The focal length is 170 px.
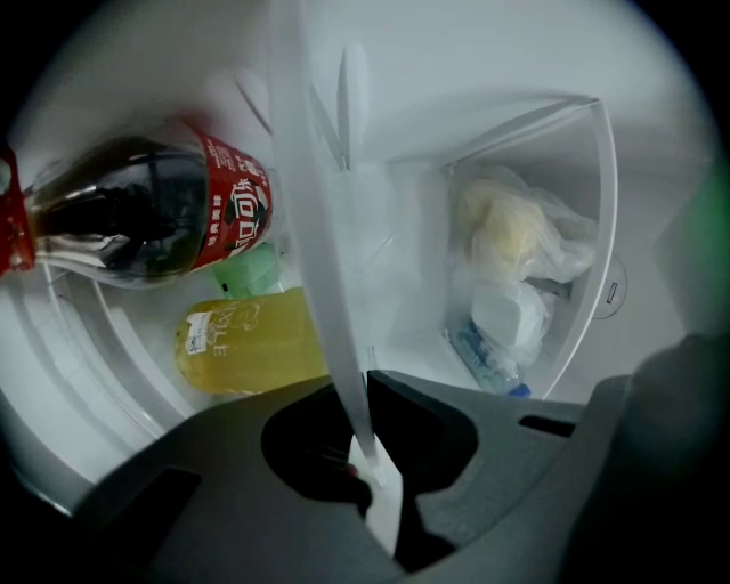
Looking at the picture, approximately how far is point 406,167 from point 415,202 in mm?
68

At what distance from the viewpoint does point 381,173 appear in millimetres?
272

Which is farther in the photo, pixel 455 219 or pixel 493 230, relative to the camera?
pixel 455 219

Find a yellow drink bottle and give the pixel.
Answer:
(245,342)

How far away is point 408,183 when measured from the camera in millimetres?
282

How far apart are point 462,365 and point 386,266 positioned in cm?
26.4

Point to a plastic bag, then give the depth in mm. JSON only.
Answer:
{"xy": [518, 234], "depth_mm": 170}

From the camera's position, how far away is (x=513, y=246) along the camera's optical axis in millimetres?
177

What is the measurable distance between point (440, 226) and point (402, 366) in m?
0.305

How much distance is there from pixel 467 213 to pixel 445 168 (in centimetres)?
10.5

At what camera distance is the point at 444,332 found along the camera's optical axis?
405mm

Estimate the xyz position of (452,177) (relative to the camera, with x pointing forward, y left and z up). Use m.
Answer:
(0.274, -0.166, 0.217)

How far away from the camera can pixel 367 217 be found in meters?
0.300

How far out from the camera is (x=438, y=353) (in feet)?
1.193

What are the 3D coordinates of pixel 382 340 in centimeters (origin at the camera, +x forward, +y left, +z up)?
(41.0, -4.2, -12.2)

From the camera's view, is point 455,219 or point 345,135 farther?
point 455,219

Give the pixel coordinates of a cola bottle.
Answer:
(148,217)

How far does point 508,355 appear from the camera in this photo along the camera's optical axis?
8.18 inches

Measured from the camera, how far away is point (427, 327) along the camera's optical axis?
412 millimetres

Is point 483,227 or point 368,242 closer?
point 483,227
